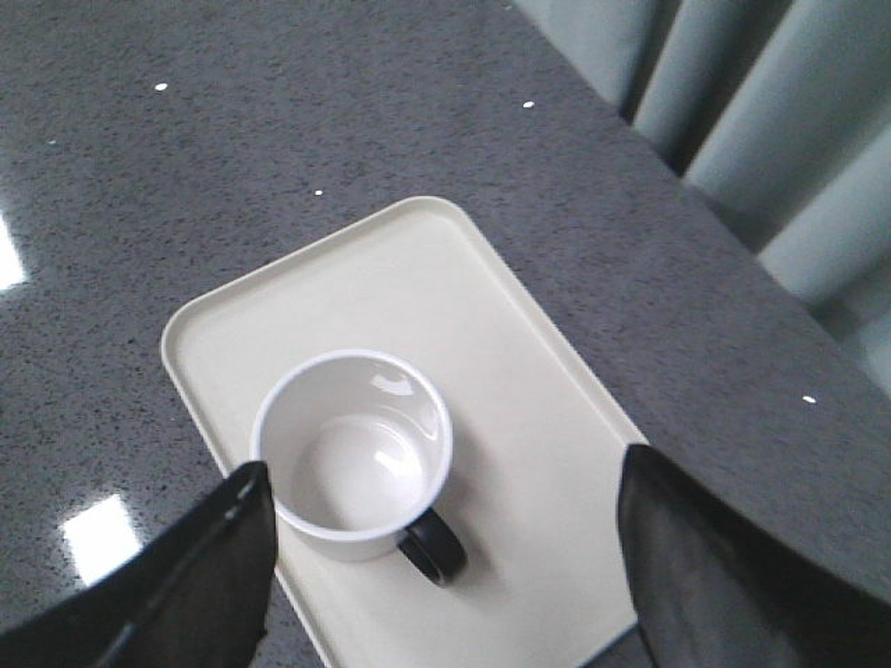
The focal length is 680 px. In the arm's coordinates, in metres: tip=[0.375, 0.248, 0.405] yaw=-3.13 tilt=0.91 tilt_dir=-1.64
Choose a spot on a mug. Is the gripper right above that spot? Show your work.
Mug: pixel (351, 434)
Spot straight below the gripper: (410, 664)
Gap right in the picture ≈ -0.037 m
Gap up in the picture ≈ 0.122 m
Picture right, in the arm's axes = (cos(yaw), sin(yaw)) = (cos(-3.13), sin(-3.13)) = (-1.000, -0.012)
Picture up, in the arm's axes = (-sin(yaw), cos(yaw)) = (0.012, -1.000)
Move = gap right × picture right + gap up × picture up = -0.037 × (-1.000, -0.012) + 0.122 × (0.012, -1.000) = (0.038, -0.122) m
Target = tip + move = (0.375, 0.248) + (0.038, -0.122) = (0.413, 0.126) m
Distance to move = √(0.038² + (-0.122)²) = 0.128 m
Lined up (within 0.02 m)? 0.128 ≥ 0.02, so no
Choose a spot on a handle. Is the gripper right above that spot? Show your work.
Handle: pixel (432, 546)
Spot straight below the gripper: (410, 664)
Gap right in the picture ≈ 0.007 m
Gap up in the picture ≈ 0.042 m
Picture right, in the arm's axes = (cos(yaw), sin(yaw)) = (cos(-3.13), sin(-3.13)) = (-1.000, -0.012)
Picture up, in the arm's axes = (-sin(yaw), cos(yaw)) = (0.012, -1.000)
Move = gap right × picture right + gap up × picture up = 0.007 × (-1.000, -0.012) + 0.042 × (0.012, -1.000) = (-0.006, -0.042) m
Target = tip + move = (0.375, 0.248) + (-0.006, -0.042) = (0.369, 0.206) m
Distance to move = √((-0.006)² + (-0.042)²) = 0.042 m
Lined up (within 0.02 m)? 0.042 ≥ 0.02, so no
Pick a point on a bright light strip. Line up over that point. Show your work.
Bright light strip: pixel (100, 535)
Spot straight below the gripper: (410, 664)
Gap right in the picture ≈ -0.168 m
Gap up in the picture ≈ 0.065 m
Picture right, in the arm's axes = (cos(yaw), sin(yaw)) = (cos(-3.13), sin(-3.13)) = (-1.000, -0.012)
Picture up, in the arm's axes = (-sin(yaw), cos(yaw)) = (0.012, -1.000)
Move = gap right × picture right + gap up × picture up = -0.168 × (-1.000, -0.012) + 0.065 × (0.012, -1.000) = (0.169, -0.063) m
Target = tip + move = (0.375, 0.248) + (0.169, -0.063) = (0.544, 0.185) m
Distance to move = √(0.169² + (-0.063)²) = 0.180 m
Lined up before moving (within 0.02 m)? 0.180 ≥ 0.02, so no
